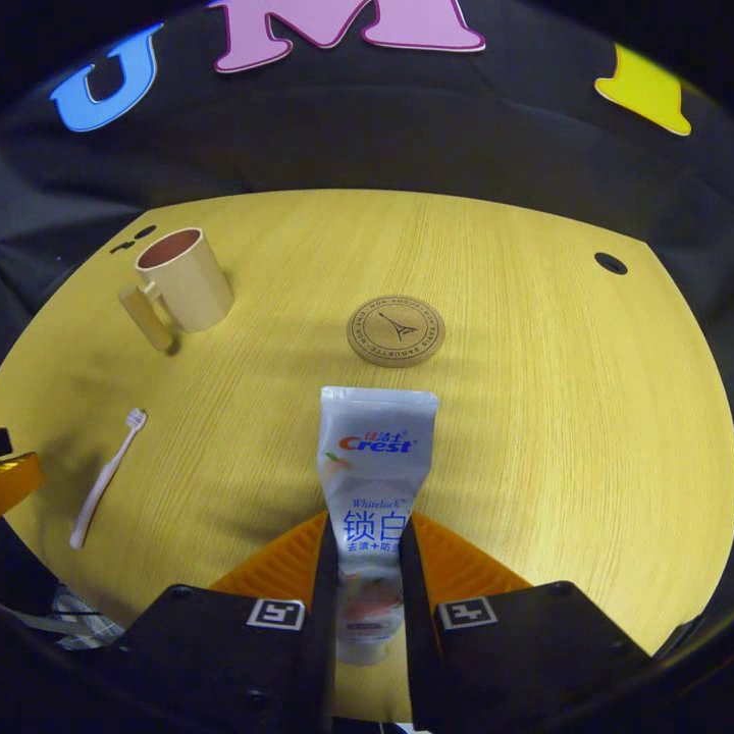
Operator: If a plate must go to the right of both the cup and the toothpaste tube in the image, which one must it go beside, the cup or the toothpaste tube?
Robot: The toothpaste tube.
Operator: Assuming x increases rightward, does the cup have a smaller x-coordinate than the image's centre pixel?
Robot: Yes.
Operator: Which of the toothpaste tube or the cup leaves more empty space between itself and the bottom of the image?
Robot: The cup.
Operator: Does `assert z(the toothpaste tube) <= z(the cup)` pass, with z the distance along the camera's optical axis?
Robot: Yes.
